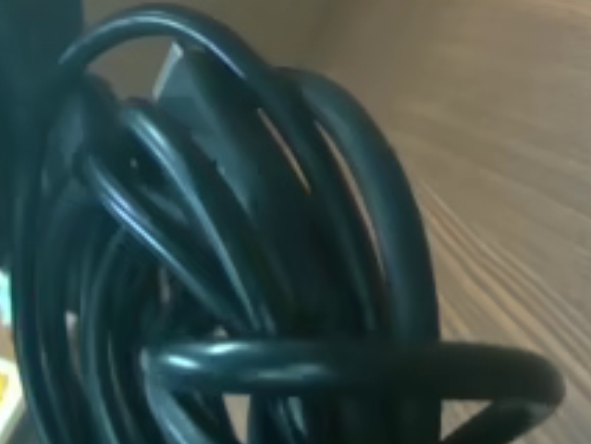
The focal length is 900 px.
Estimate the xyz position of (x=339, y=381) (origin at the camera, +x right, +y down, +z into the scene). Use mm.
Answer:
(4, 14, 81)

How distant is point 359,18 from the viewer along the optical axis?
797 mm

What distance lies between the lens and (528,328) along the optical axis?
0.390 metres

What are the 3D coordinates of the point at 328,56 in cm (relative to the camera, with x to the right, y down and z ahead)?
(3.2, -15.2, 82.2)

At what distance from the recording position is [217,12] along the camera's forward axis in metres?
0.870

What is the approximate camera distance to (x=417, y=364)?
8.2cm

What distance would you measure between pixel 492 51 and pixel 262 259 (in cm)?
47.4

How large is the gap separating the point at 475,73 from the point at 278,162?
1.549 ft

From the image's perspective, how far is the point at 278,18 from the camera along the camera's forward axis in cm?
88.2

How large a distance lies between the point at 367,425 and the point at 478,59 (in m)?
0.494

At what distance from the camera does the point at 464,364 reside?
8.4 cm

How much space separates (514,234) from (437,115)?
15.8 cm

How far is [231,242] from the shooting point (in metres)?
0.091

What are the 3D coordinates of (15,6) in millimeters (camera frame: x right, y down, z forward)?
(-51, -39, 167)

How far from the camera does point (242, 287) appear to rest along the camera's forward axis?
3.53 inches

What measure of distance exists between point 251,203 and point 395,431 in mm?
27

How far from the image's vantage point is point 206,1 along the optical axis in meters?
0.866
